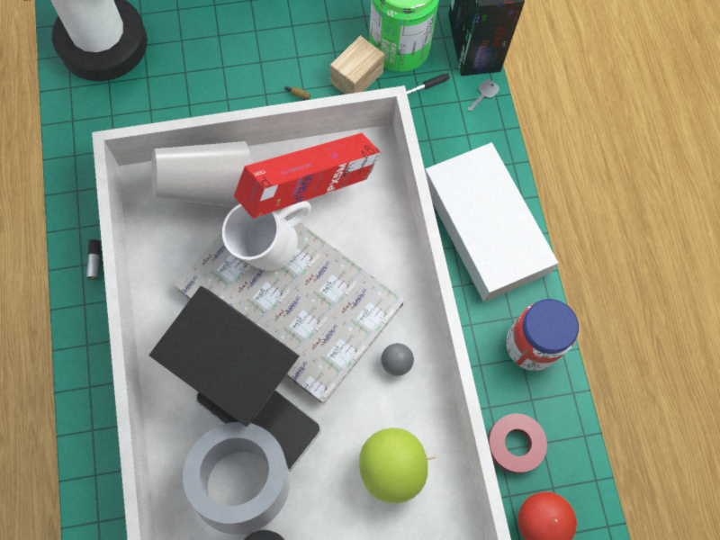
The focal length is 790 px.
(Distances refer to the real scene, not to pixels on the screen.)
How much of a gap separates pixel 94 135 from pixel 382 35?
392 mm

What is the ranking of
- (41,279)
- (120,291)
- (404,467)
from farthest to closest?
(41,279)
(120,291)
(404,467)

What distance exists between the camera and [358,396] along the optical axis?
38.03 inches

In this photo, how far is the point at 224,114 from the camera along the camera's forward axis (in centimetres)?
100.6

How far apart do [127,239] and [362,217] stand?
1.002 feet

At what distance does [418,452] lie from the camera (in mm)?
876

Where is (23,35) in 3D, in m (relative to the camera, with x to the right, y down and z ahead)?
(-0.845, -0.589, 1.995)

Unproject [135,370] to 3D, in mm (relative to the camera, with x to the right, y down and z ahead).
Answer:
(-269, 120, 951)

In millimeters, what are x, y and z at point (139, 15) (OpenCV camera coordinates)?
(-306, -353, 1101)

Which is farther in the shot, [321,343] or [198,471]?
[321,343]

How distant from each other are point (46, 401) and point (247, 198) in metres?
1.052

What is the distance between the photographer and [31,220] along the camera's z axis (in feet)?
6.018

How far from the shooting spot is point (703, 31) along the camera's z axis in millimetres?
2050

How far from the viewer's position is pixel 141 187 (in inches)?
41.30

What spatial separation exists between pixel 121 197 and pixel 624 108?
137.4 cm

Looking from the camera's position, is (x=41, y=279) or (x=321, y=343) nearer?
(x=321, y=343)

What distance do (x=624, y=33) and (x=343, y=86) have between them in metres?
1.234

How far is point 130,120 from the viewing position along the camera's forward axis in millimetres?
1085

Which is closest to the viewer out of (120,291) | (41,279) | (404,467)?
(404,467)

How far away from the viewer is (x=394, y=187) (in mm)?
1058

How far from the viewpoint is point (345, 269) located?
0.995 meters

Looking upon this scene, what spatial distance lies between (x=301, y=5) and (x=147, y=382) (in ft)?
1.898
